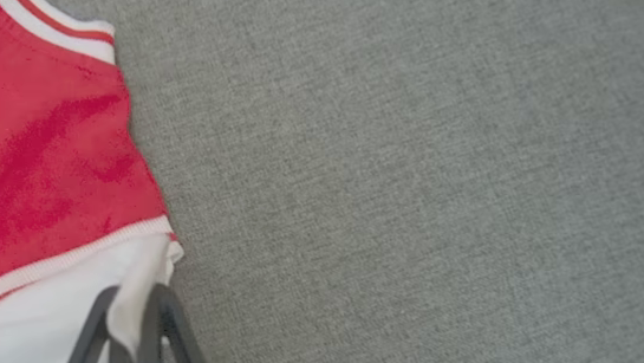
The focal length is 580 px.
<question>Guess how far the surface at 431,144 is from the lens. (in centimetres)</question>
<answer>20.5cm</answer>
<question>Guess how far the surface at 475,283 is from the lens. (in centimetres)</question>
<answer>19.2cm</answer>
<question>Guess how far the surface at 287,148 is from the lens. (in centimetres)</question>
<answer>19.8cm</answer>
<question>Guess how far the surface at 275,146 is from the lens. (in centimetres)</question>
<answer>19.8cm</answer>
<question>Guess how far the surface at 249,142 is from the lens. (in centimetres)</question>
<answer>19.7cm</answer>
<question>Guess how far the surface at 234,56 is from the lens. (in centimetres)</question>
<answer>20.8cm</answer>
